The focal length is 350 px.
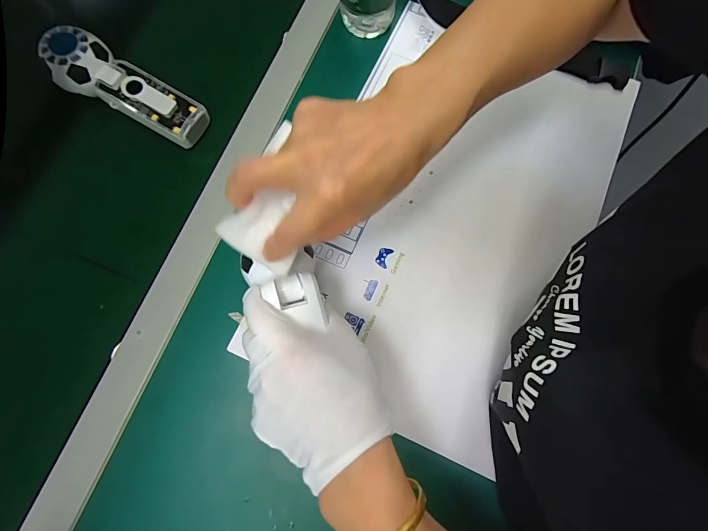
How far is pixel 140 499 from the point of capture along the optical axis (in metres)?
0.370

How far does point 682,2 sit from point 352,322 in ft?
0.996

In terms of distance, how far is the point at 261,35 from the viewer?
0.484 m

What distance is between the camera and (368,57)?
0.403 meters

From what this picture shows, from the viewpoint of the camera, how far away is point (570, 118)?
38.5cm

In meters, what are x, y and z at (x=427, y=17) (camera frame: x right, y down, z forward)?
(0.086, -0.290, 0.407)

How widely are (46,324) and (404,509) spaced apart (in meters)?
0.555

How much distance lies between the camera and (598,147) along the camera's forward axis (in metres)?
0.380

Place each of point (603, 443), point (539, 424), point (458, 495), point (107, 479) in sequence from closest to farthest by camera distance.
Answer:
point (603, 443) < point (539, 424) < point (458, 495) < point (107, 479)

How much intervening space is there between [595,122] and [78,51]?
546 millimetres

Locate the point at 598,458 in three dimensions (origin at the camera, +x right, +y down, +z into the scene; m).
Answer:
(0.108, 0.085, 0.153)

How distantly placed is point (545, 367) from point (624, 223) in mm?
94

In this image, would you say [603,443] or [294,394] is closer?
[603,443]

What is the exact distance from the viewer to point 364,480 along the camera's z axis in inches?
8.00

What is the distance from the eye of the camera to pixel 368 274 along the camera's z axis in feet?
1.123

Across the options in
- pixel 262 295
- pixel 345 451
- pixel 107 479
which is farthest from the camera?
pixel 107 479

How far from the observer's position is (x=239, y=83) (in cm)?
50.7

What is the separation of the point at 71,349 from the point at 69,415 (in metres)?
0.098

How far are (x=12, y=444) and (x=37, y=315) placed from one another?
6.92 inches

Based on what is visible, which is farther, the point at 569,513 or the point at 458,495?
the point at 458,495

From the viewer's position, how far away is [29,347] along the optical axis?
47.0cm

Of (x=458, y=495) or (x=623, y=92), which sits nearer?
(x=458, y=495)

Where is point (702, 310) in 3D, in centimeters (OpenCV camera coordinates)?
(14.3, 1.9, 14.3)
